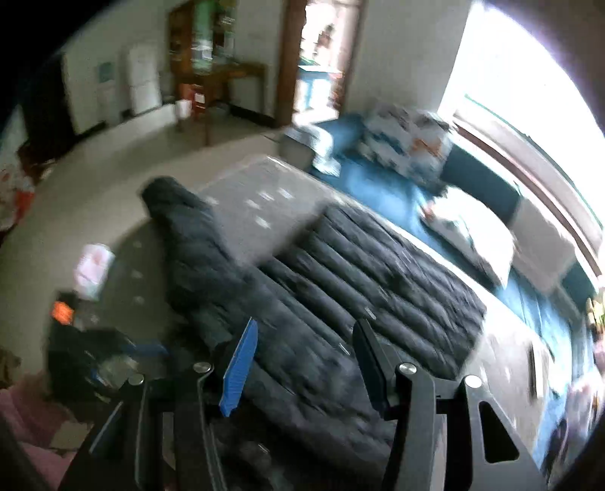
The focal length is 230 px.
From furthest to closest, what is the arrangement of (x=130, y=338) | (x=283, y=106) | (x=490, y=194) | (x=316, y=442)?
(x=283, y=106)
(x=490, y=194)
(x=130, y=338)
(x=316, y=442)

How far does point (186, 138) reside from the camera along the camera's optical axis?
2.17 m

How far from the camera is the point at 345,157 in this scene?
149.2cm

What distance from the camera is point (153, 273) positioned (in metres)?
0.40

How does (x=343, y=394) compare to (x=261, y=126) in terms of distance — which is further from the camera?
(x=261, y=126)

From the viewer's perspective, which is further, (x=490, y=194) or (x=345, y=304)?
(x=490, y=194)

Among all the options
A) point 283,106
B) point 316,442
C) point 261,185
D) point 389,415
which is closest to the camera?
point 389,415

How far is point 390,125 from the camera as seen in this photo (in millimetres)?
1414

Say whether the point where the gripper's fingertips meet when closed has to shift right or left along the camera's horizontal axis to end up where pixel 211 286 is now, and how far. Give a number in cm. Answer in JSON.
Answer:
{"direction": "left", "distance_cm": 14.3}

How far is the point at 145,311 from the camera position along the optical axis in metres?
0.35

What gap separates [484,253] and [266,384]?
122.0cm

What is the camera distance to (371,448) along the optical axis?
22.5cm

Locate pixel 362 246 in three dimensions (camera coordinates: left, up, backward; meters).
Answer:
(-0.123, 0.028, -0.467)

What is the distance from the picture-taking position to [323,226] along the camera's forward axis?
47.9cm

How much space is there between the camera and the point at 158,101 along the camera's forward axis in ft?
8.15

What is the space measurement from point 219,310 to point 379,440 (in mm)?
305

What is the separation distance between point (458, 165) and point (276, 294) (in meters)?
1.63

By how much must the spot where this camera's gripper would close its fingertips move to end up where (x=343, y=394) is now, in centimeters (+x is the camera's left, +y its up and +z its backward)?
(-5.7, -15.4, -15.6)

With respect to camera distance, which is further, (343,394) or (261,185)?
(261,185)

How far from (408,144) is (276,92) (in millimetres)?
1568

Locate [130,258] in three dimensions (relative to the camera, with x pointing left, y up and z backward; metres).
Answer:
(0.386, 0.004, -0.414)

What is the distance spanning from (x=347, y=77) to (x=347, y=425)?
229.8 centimetres

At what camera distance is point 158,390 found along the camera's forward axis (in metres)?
0.06

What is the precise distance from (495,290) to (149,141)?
3.50 metres

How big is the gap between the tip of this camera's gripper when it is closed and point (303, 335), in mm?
222

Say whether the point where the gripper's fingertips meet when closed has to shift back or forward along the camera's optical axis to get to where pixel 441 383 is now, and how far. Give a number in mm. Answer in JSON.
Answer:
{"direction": "back", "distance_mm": 62}

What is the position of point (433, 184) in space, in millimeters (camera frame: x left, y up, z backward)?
(-954, 556, -1427)
